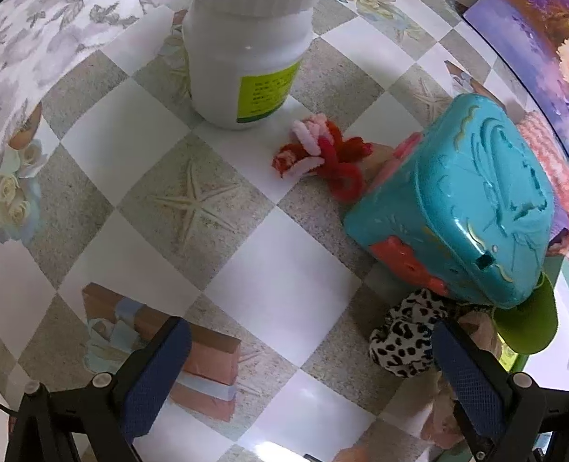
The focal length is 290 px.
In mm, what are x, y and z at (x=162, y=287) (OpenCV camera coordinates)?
(-64, 29, 137)

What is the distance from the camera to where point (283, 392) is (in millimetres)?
140

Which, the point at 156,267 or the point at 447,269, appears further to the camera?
the point at 156,267

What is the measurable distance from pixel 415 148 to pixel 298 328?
10.7cm

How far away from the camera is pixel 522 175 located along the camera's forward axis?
87 mm

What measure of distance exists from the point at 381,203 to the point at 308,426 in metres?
0.132

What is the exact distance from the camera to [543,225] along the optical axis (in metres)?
0.088

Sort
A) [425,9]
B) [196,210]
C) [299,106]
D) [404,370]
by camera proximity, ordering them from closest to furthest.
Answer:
[404,370] → [196,210] → [299,106] → [425,9]

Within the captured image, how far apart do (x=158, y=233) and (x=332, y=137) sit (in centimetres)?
10.6

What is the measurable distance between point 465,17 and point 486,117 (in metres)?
0.312

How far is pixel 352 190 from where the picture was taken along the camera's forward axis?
150 mm

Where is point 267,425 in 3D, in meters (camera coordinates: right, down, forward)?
(-0.012, 0.110, 0.135)

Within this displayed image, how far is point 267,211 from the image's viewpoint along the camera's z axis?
15.4 cm

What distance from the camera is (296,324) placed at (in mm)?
148

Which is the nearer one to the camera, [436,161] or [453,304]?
[436,161]

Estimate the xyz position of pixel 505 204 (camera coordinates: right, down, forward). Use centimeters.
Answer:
(8.2, -1.0, 8.3)

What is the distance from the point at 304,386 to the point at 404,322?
0.067 meters

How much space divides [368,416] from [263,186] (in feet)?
0.507

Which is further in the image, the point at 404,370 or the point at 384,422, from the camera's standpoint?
the point at 384,422

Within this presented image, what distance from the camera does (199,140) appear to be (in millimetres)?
152

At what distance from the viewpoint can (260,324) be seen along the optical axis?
0.144 meters

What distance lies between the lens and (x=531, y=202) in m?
0.087

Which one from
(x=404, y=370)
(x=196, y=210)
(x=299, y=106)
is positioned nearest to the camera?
(x=404, y=370)
